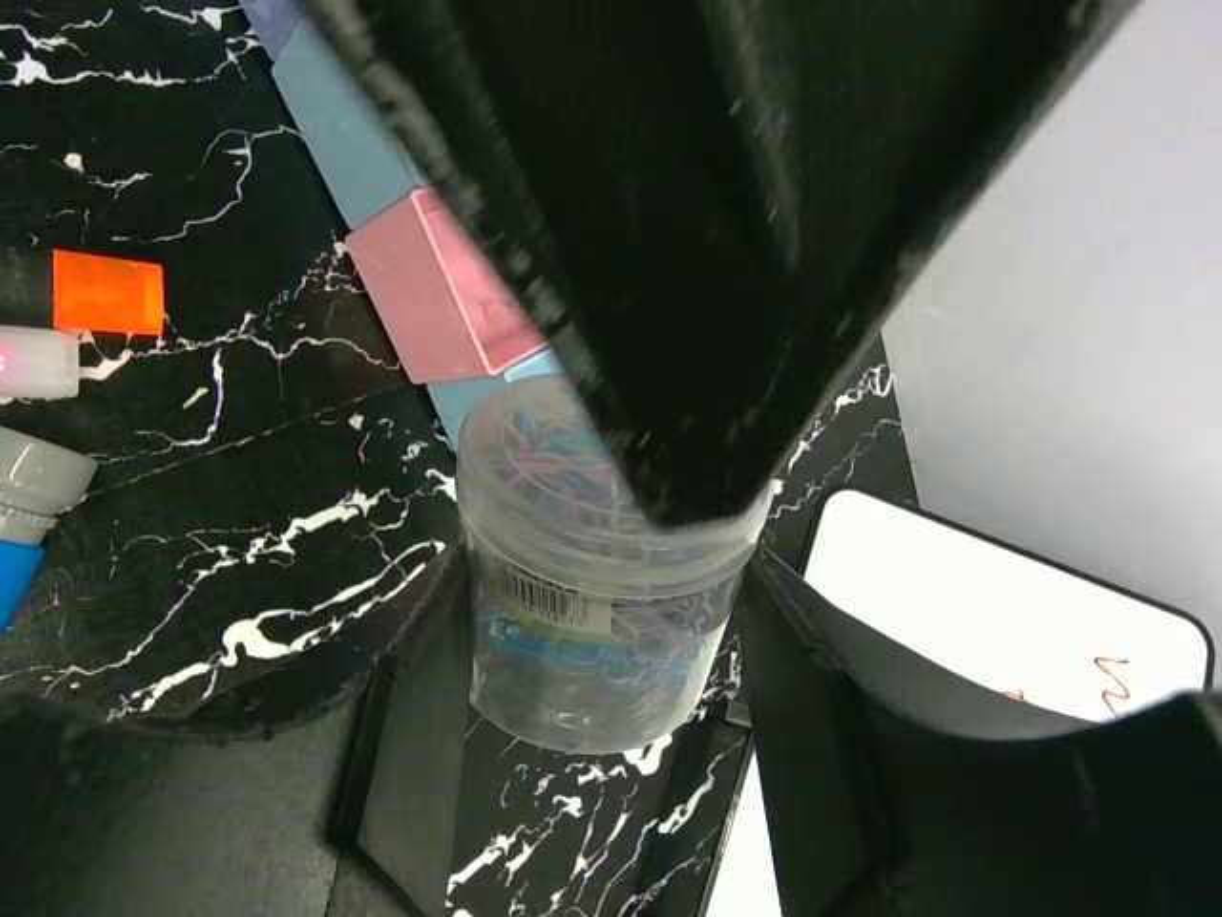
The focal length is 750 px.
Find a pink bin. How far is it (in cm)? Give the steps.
Position in the image: (455, 325)
Edges: (382, 214), (487, 376)
Size in the image = sqrt((487 - 382)^2 + (376 - 214)^2) = 193 px
Actual size ≈ 7.6 cm
Distance from the camera = focal length * actual size / size in the image = 750 * 7.6 / 193 = 29.5 cm
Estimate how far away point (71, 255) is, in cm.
25.3
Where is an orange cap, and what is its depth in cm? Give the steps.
Position in the image: (104, 295)
Edges: (105, 330), (109, 258)
Size in the image = sqrt((109 - 105)^2 + (330 - 258)^2) = 72 px
Actual size ≈ 2.6 cm
Distance from the camera = focal length * actual size / size in the image = 750 * 2.6 / 72 = 27.1 cm
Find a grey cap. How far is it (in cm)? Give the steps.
Position in the image: (44, 478)
Edges: (23, 524), (50, 443)
Size in the image = sqrt((50 - 23)^2 + (524 - 443)^2) = 85 px
Actual size ≈ 2.7 cm
Distance from the camera = focal length * actual size / size in the image = 750 * 2.7 / 85 = 23.8 cm
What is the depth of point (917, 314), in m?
0.60
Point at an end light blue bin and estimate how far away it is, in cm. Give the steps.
Position in the image: (371, 172)
Edges: (283, 48), (388, 205)
Size in the image = sqrt((388 - 283)^2 + (205 - 48)^2) = 189 px
Actual size ≈ 7.4 cm
Distance from the camera = focal length * actual size / size in the image = 750 * 7.4 / 189 = 29.4 cm
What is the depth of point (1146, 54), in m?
0.43
